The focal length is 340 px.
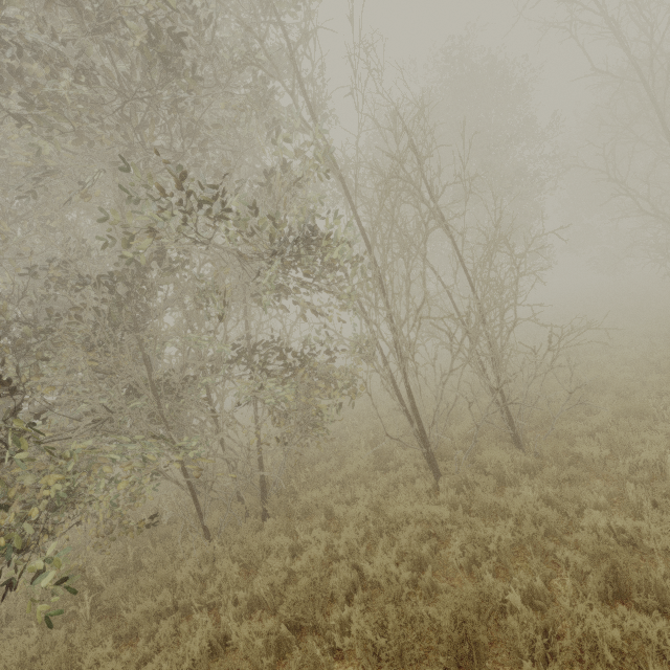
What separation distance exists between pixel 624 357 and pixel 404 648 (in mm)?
11800

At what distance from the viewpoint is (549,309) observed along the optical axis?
1021 inches

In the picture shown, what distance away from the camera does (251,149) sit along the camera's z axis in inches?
316

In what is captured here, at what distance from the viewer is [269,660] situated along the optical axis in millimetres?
3885

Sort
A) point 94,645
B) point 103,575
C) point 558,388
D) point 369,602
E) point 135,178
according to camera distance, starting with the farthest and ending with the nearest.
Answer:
point 558,388
point 103,575
point 94,645
point 369,602
point 135,178

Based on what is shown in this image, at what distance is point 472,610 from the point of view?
11.8 feet

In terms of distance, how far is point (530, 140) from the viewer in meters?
19.4

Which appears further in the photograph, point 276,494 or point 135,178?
point 276,494

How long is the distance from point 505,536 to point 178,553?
6.17 metres

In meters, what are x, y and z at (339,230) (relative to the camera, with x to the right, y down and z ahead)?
(0.07, -1.46, 4.71)

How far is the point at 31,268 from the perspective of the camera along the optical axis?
572cm

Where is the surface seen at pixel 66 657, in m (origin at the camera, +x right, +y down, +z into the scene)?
(-3.67, 4.41, 4.57)

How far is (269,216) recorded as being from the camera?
539 centimetres

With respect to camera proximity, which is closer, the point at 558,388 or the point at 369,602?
the point at 369,602

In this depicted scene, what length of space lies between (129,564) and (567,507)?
8.16m

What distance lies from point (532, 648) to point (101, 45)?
9.64 m

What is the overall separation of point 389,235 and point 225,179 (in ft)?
13.7

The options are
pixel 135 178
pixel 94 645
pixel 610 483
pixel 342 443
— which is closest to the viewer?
pixel 135 178

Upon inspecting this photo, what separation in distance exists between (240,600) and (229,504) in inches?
75.0

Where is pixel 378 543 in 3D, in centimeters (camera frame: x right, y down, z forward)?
(70, 337, 540)

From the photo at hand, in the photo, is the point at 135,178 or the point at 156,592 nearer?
the point at 135,178

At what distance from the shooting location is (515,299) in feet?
23.0

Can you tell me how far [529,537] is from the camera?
15.1 ft
